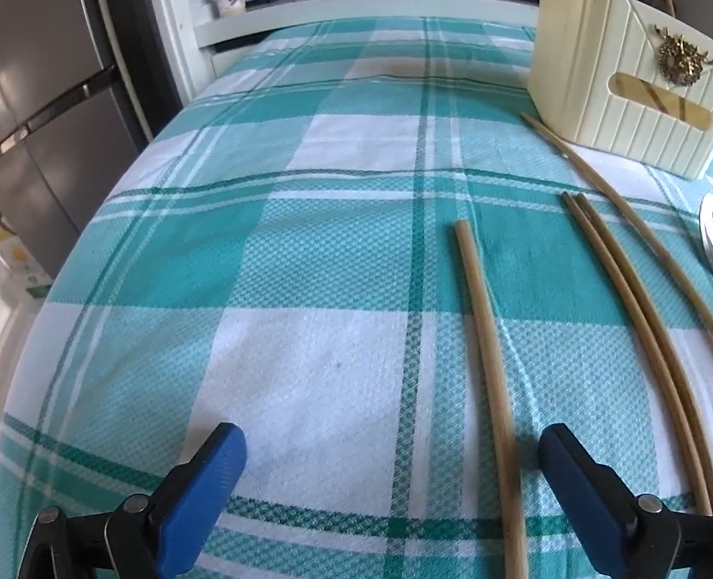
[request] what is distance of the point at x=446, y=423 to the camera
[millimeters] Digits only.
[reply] 110
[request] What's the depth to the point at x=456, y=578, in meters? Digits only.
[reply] 0.078
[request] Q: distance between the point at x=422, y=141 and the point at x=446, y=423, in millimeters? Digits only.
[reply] 176
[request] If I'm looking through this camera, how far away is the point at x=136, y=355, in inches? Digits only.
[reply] 5.5
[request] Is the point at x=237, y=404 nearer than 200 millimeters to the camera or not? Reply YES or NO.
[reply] YES
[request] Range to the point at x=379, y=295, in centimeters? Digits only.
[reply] 14.5
